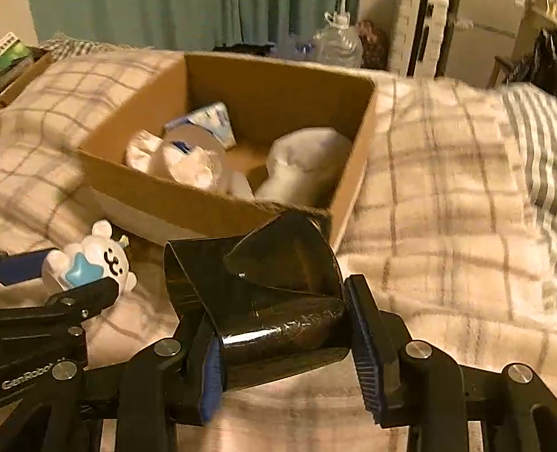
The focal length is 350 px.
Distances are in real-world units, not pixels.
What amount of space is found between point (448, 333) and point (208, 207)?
0.547 ft

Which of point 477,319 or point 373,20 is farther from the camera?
point 373,20

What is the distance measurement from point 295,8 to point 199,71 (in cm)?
205.6

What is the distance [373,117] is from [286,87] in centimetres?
10.3

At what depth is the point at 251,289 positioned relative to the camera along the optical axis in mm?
113

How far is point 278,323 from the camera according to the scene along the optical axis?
101 millimetres

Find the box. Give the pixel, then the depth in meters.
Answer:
(202, 203), 0.228 meters

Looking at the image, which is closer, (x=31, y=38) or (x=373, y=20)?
(x=31, y=38)

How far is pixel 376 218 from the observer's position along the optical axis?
12.71 inches

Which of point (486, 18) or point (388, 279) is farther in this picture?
point (486, 18)

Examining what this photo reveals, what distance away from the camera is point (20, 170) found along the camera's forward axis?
1.003ft

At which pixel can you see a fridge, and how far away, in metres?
(486, 21), 1.386 metres

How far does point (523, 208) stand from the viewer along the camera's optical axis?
0.264 meters

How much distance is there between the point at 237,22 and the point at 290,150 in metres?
2.225

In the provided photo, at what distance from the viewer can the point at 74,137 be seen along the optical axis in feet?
1.123

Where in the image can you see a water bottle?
[339, 41]

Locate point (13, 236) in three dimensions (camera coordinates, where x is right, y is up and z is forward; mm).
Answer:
(-246, -16, 258)

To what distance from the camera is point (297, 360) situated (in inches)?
4.13

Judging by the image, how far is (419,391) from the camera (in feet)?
0.225

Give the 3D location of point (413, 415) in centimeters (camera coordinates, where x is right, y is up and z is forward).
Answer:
(2.9, -4.3, 6.5)
